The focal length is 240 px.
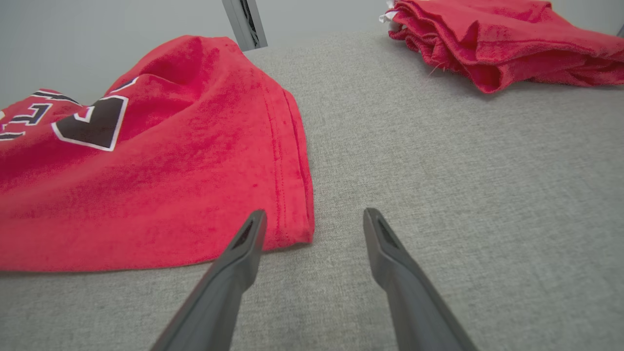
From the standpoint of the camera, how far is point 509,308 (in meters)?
0.099

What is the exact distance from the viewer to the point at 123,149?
162 mm

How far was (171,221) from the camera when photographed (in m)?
0.140

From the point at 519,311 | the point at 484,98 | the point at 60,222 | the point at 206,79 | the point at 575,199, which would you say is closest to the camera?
the point at 519,311

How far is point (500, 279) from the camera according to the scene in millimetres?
106

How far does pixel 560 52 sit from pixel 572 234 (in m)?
0.128

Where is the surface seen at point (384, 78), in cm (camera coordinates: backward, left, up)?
(-20.6, -6.3, 10.0)

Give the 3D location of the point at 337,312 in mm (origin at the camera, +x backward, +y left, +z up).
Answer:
(-105, -11, -52)

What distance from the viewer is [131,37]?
53.1cm

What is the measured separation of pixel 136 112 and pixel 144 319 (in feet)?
0.503

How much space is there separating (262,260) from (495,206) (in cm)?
12.5

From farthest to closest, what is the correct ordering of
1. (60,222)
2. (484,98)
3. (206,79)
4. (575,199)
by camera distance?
1. (206,79)
2. (484,98)
3. (60,222)
4. (575,199)

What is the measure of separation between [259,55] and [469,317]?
328mm

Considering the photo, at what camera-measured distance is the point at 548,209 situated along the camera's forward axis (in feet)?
0.394

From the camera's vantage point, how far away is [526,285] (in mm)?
103

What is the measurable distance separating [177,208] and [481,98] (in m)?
0.223

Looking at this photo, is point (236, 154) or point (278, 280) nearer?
point (278, 280)

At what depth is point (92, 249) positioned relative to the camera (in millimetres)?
137

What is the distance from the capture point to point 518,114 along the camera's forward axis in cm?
16.0

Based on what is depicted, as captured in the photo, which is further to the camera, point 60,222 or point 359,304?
point 60,222

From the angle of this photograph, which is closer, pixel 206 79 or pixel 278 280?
pixel 278 280

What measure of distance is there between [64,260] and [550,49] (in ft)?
1.090

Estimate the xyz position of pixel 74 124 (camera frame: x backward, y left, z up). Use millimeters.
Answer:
(-167, 171, 51)
